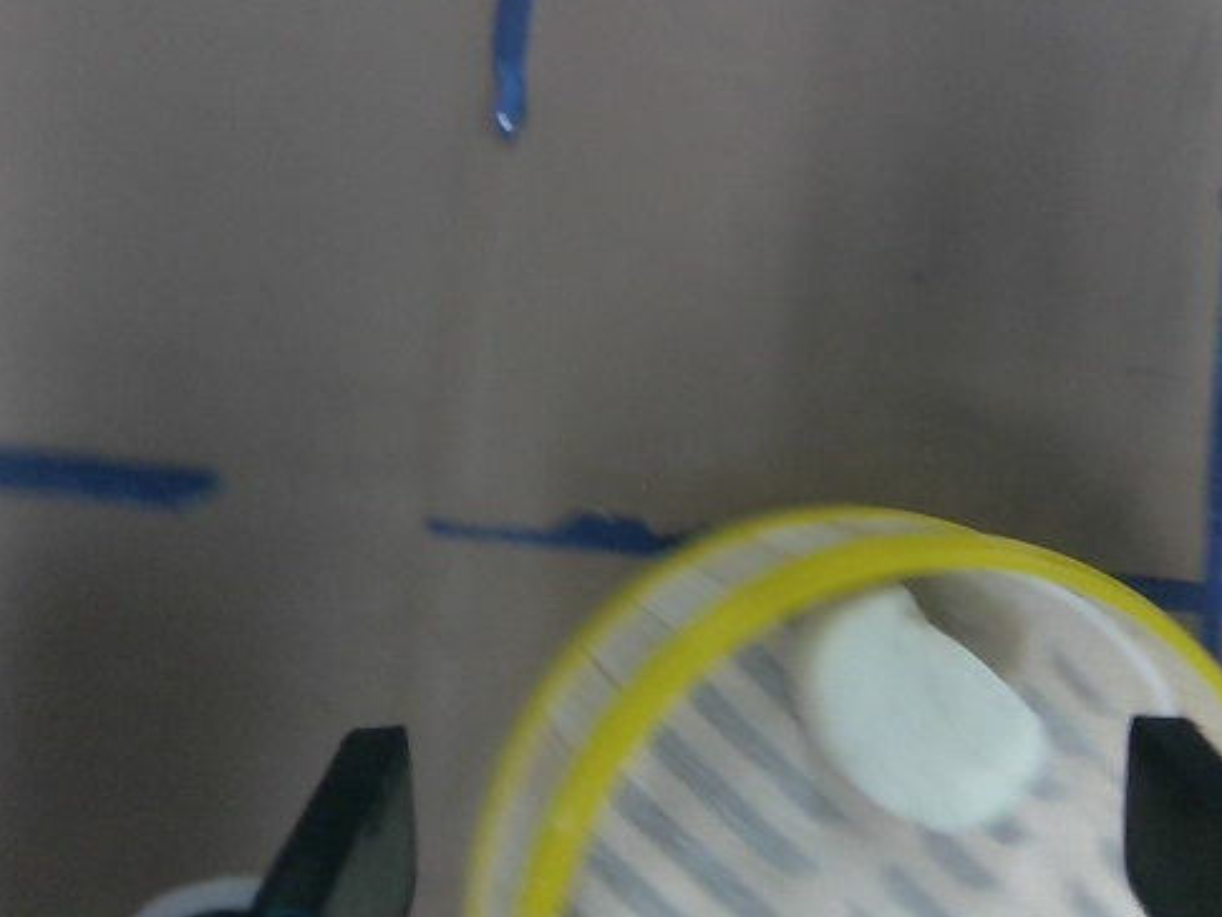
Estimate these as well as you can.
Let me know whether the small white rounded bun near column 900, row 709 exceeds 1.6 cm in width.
Yes.

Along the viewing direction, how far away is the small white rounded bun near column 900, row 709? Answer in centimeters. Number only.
25.7

